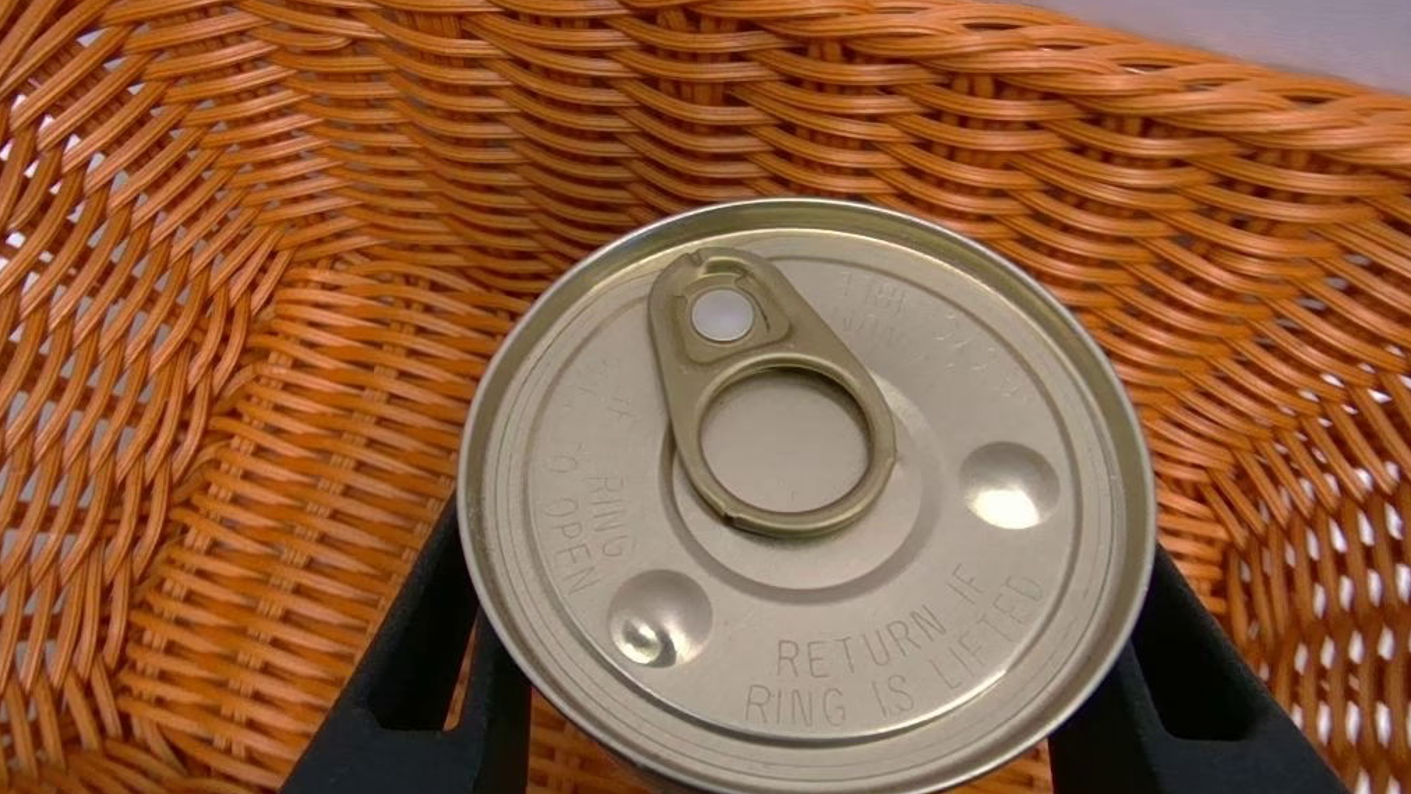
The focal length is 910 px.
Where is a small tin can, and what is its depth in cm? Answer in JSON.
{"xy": [807, 469], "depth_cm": 8.8}
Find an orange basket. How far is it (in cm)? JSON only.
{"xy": [193, 208], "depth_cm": 19.4}
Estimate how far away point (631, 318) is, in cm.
9.7
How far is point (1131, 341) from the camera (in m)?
0.180
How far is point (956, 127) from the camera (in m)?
0.155
